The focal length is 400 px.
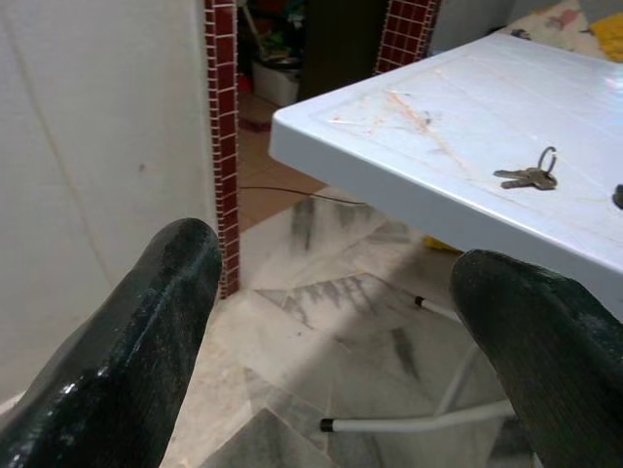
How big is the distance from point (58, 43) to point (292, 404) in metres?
0.786

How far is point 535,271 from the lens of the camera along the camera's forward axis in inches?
3.12

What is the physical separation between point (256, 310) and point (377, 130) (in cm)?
77.2

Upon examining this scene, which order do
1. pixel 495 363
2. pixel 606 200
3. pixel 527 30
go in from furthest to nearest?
pixel 527 30 > pixel 606 200 > pixel 495 363

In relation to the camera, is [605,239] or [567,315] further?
[605,239]

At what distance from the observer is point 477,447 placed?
839mm

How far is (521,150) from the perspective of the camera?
0.378 metres

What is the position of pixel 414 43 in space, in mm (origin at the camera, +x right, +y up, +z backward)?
(332, 626, -1290)

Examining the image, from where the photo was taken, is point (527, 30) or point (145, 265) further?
point (527, 30)

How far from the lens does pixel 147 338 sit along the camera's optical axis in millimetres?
61

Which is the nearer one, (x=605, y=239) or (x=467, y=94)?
(x=605, y=239)

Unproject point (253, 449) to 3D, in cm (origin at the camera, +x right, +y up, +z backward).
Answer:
(-12.2, -43.9, -79.9)

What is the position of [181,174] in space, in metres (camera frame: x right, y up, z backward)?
(-0.274, 0.124, -0.819)

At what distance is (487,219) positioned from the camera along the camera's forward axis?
0.283 m

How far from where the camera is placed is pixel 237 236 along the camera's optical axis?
0.990 metres

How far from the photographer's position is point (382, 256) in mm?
1278

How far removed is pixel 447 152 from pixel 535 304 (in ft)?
1.000

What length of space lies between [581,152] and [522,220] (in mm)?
183

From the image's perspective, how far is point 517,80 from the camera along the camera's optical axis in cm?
58.9

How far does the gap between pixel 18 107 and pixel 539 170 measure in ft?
2.168

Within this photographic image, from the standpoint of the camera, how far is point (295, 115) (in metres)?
0.376

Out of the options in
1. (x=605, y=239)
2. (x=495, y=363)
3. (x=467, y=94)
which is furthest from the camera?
(x=467, y=94)

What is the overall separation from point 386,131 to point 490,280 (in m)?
0.307
